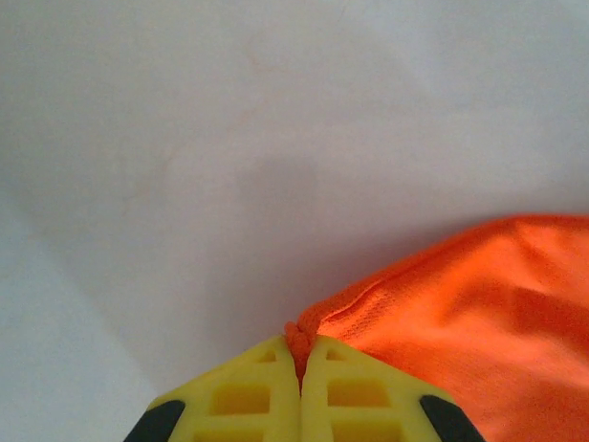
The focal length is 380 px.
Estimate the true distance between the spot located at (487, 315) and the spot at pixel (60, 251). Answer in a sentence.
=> The distance from the spot located at (487, 315) to the spot at pixel (60, 251) is 16.6 cm.
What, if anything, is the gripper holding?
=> The edge of an orange fabric
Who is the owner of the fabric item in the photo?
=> The photo does not show who owns the fabric item.
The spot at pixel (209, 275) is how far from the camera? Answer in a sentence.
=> The distance between the lens and the spot at pixel (209, 275) is 14.0 cm.
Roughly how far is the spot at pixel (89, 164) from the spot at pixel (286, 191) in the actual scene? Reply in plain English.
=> Straight-line distance, the spot at pixel (89, 164) to the spot at pixel (286, 191): 7.1 cm.
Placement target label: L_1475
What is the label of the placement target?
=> L_1475
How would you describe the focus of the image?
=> Slightly soft and blurry
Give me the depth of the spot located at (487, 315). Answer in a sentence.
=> The distance between the camera and the spot located at (487, 315) comes out to 15.1 cm.
